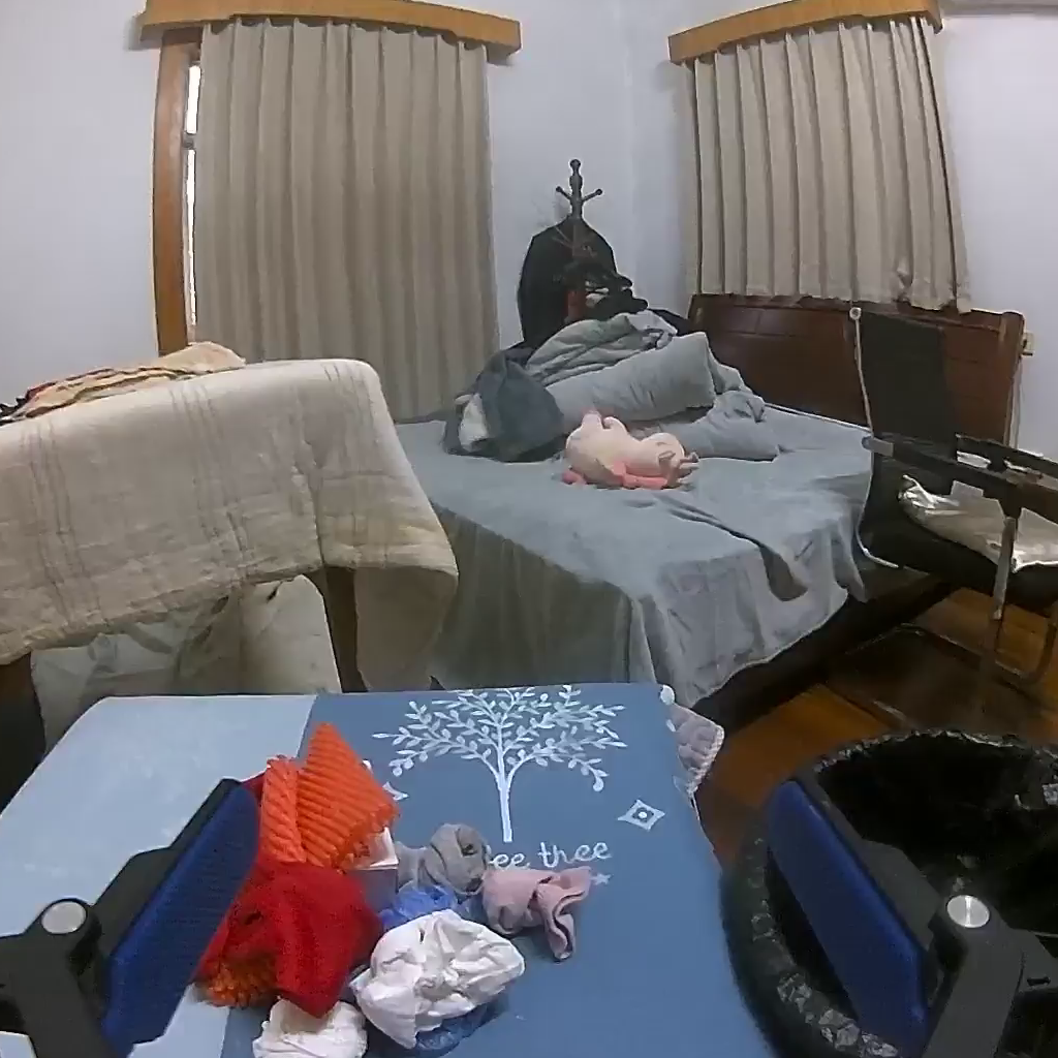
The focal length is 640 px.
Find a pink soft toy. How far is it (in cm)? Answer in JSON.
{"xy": [603, 456], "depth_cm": 139.4}
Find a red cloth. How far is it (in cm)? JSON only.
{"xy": [299, 927], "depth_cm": 25.2}
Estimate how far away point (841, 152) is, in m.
1.987
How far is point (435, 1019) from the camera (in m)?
0.258
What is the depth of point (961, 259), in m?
1.773
